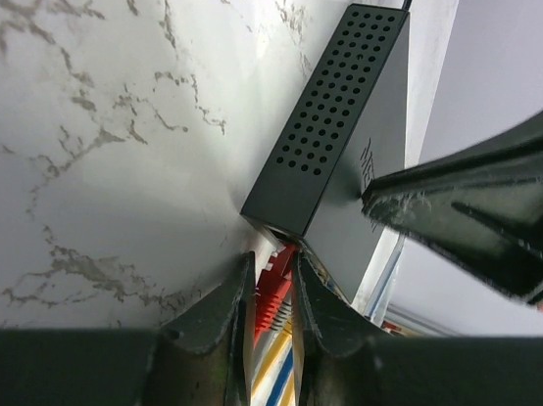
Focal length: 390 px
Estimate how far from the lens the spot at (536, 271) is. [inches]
about 6.4 in
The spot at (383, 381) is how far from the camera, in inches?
about 1.2 in
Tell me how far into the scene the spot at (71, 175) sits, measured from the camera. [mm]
about 74 mm
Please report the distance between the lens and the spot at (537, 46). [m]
about 0.433 m
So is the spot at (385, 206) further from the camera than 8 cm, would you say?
yep
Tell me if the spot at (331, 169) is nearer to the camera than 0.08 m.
nope
